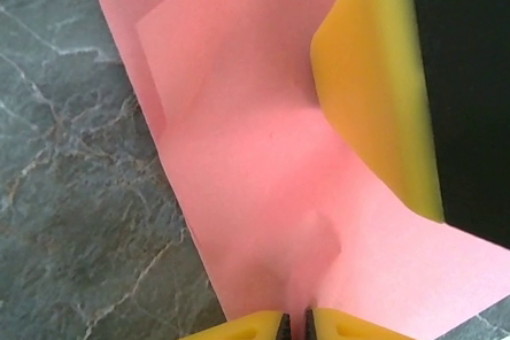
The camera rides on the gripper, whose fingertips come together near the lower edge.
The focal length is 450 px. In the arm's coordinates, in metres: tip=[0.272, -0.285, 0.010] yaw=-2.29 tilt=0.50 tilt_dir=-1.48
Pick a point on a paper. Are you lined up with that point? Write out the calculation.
Paper: at (295, 226)
Spot straight below the gripper: (294, 329)
Offset right in the image ≈ 0.000 m
Offset up in the image ≈ 0.021 m
Image right, in the arm's axes = (cos(yaw), sin(yaw)) = (cos(-2.29), sin(-2.29)) = (-0.659, -0.752)
Image up, in the arm's axes = (-sin(yaw), cos(yaw)) = (0.752, -0.659)
Move = offset right · image right + offset up · image up = 0.000 · (-0.659, -0.752) + 0.021 · (0.752, -0.659) = (0.016, -0.014) m
New position = tip + move = (0.272, -0.285) + (0.016, -0.014) = (0.288, -0.299) m
Length of the move = √(0.016² + (-0.014)²) = 0.021 m
Lined up (within 0.02 m)? 0.021 ≥ 0.02, so no
